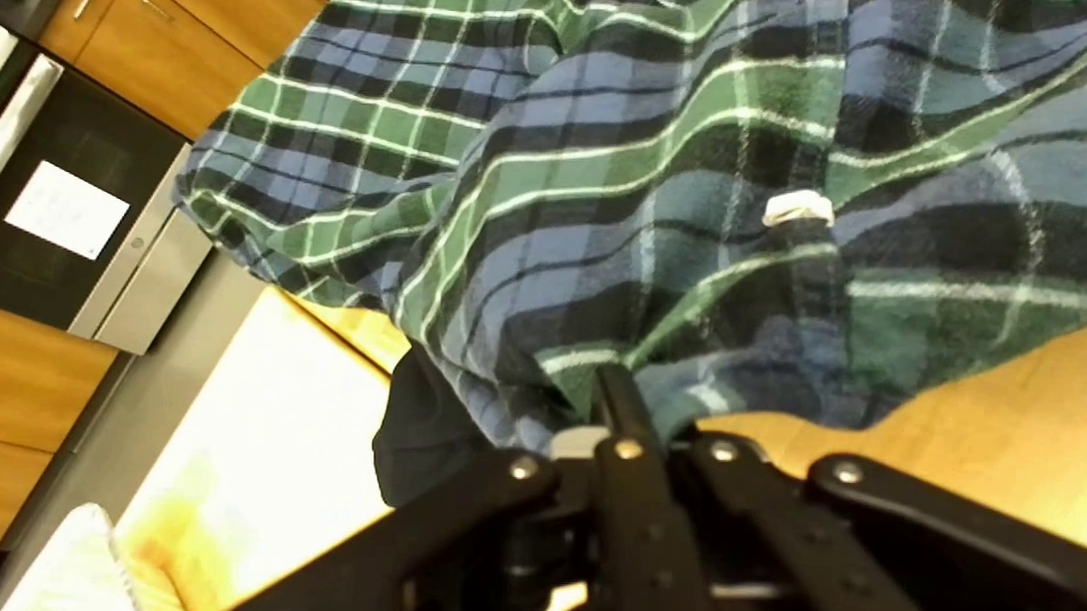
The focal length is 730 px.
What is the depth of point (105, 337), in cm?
261.5
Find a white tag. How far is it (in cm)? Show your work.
Location: (67, 210)
Edges: (52, 242), (83, 180)
Size in pixels = sqrt((83 - 52)^2 + (242 - 180)^2) = 69 px
True size: about 22.6 cm
Depth = focal length * true size / size in pixels = 730 * 22.6 / 69 = 239.1 cm
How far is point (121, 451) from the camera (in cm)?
268.3
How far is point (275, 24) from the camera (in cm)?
260.4
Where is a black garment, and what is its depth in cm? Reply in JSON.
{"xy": [427, 442], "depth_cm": 44.2}
